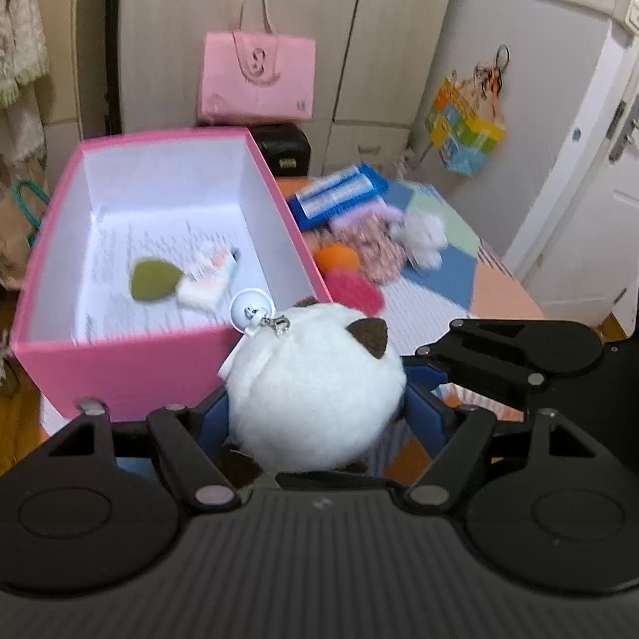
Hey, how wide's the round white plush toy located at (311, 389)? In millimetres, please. 70 mm
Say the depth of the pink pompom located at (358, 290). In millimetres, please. 353 mm
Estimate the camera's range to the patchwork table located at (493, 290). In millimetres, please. 455 mm
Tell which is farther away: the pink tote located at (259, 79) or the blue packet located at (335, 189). the pink tote
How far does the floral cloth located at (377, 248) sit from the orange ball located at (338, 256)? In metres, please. 0.055 m
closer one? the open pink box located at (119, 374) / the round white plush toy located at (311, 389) the round white plush toy
